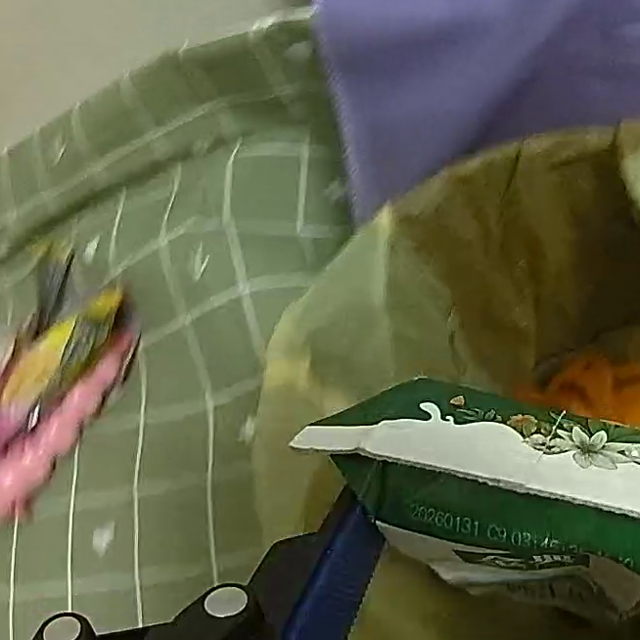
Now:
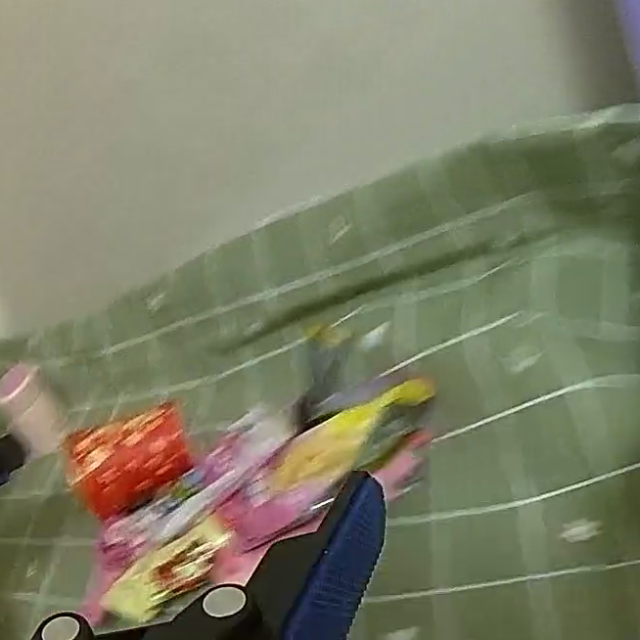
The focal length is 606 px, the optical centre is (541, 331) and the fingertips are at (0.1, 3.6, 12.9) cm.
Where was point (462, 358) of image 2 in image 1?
[159, 265]
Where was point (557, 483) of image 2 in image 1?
[230, 384]
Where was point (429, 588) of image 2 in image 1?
[130, 489]
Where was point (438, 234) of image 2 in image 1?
[142, 145]
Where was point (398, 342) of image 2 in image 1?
[111, 253]
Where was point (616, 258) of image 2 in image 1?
[302, 157]
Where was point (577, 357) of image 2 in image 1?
[240, 259]
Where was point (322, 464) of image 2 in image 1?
[35, 377]
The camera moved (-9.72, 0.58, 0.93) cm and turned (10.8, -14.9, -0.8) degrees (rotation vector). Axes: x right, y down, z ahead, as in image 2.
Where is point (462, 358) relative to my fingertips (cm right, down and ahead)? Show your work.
Same point in image 1: (159, 265)
Lens distortion: too large to triangulate
Depth ≈ 34.4 cm
Right of the camera = (x - centre x) * depth / focal length = (462 - 541) * 34.4 / 606 = -4.5 cm
Down from the camera = (y - centre y) * depth / focal length = (358 - 331) * 34.4 / 606 = 1.5 cm
Offset = (right, down, depth) - fingertips = (-4.5, 1.5, 34.4) - (0.1, 3.6, 12.9) = (-4.6, -2.1, 21.5) cm
If I closed now, would that point be between the fingertips? no
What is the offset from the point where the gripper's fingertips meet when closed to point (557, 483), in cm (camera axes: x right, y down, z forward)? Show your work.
Same point in image 1: (230, 384)
Lens distortion: too large to triangulate
Depth ≈ 31.6 cm
Right of the camera ≈ 0.8 cm
Down from the camera ≈ 8.1 cm
Offset = (right, down, depth) - fingertips = (0.8, 8.1, 31.6) - (0.1, 3.6, 12.9) = (0.7, 4.5, 18.7) cm
If I closed now, would that point be between the fingertips? no
